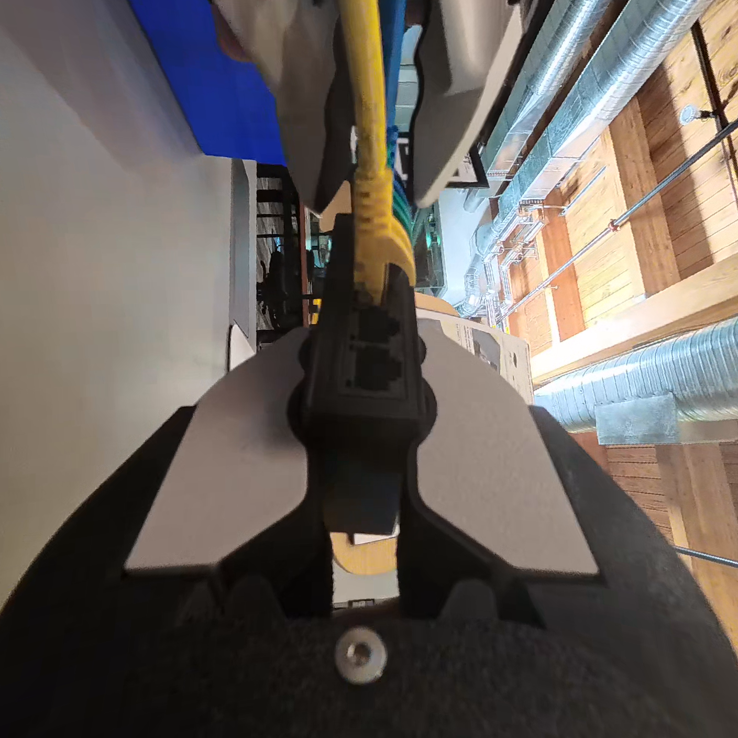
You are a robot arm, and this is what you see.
The black ethernet switch located at [363, 377] is at a depth of 8.6 cm.
The spot at [218, 549] appears at a camera distance of 6.5 cm.
The scene depth at the pale table located at [80, 295] is 19.5 cm.
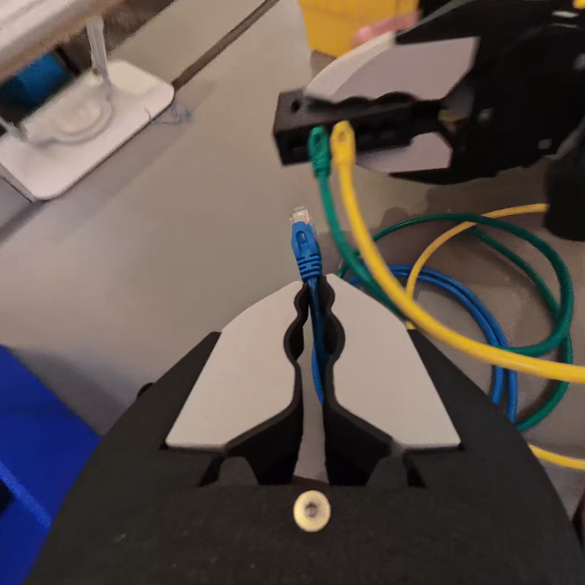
The spot at [410, 388] is at a depth of 7.2 cm.
The yellow bin located at [346, 0] appears at a camera distance of 32.4 cm.
The scene depth at the blue bin located at [9, 429] is 18.8 cm.
